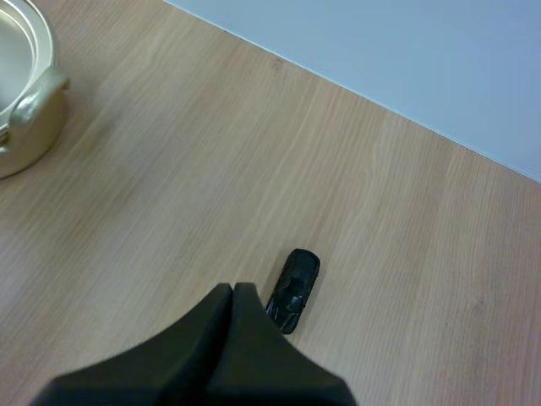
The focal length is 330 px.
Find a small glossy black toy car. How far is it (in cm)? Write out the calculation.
Location: (292, 291)
Edge pixels: (276, 283), (308, 297)
Span in the image = √((308 - 276)² + (297 - 283)²) = 35 px
True span ≈ 2.7 cm
Distance = focal length × true span / span in the image = 330 × 2.7 / 35 = 25.5 cm
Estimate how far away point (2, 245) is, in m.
0.252
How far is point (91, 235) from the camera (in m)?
0.265
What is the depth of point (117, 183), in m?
0.284
